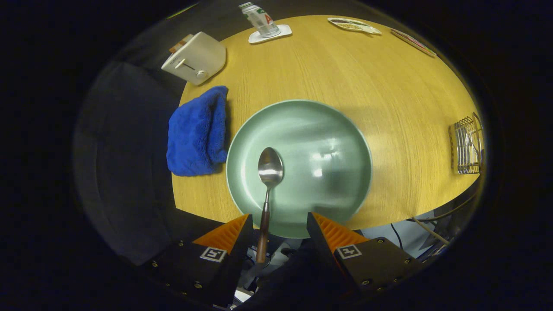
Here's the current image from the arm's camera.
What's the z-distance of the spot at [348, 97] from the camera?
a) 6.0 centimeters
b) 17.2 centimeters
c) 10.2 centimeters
b)
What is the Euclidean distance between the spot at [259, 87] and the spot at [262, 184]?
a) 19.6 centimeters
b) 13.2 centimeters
a)
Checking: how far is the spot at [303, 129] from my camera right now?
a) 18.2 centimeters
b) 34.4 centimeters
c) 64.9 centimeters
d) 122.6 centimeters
a)
